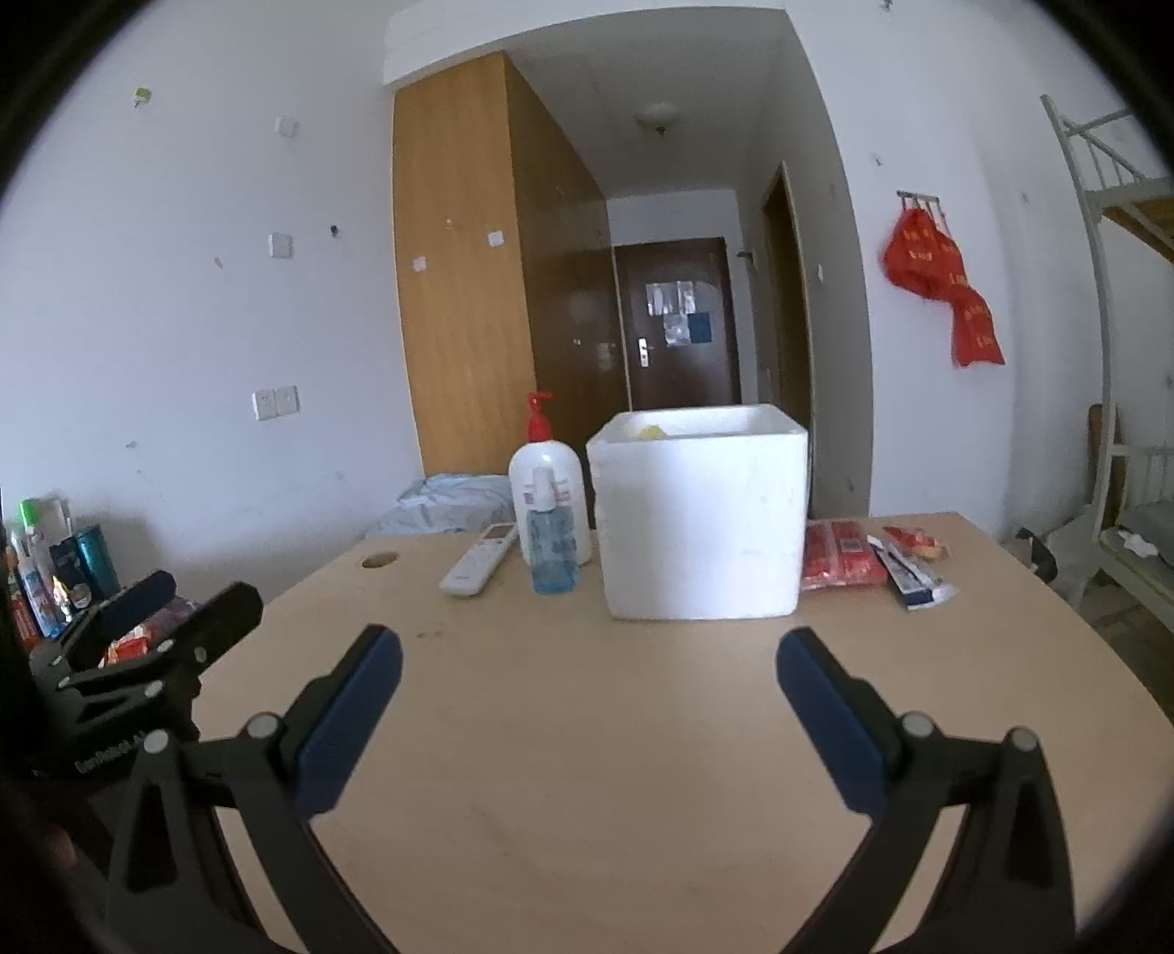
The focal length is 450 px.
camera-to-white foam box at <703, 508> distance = 343 mm
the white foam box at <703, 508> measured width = 172 mm
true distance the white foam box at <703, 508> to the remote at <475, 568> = 277 mm
